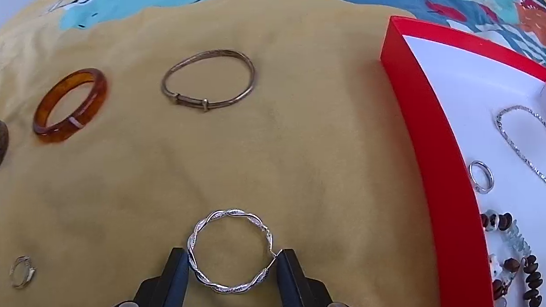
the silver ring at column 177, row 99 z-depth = 17.9 centimeters
